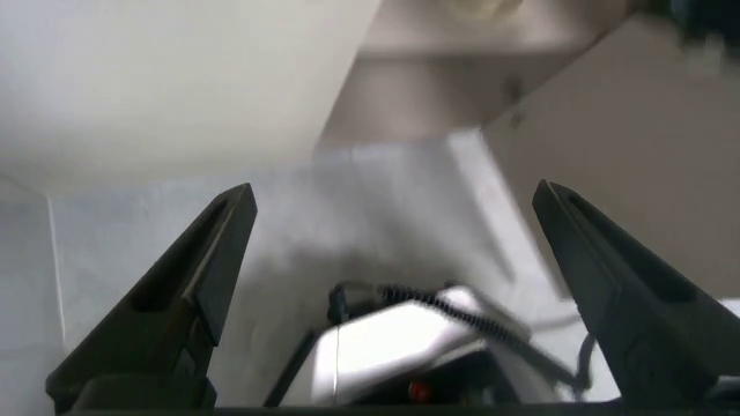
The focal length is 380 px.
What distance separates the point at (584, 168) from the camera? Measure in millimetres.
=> Approximately 578 millimetres
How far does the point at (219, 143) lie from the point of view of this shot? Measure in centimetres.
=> Approximately 51.4 centimetres
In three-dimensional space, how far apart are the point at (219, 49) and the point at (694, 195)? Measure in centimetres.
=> Approximately 56.7 centimetres
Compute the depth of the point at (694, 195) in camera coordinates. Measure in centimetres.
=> Approximately 45.9 centimetres
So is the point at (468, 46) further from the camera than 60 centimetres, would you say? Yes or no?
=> No
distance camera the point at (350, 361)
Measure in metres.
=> Approximately 0.489 metres
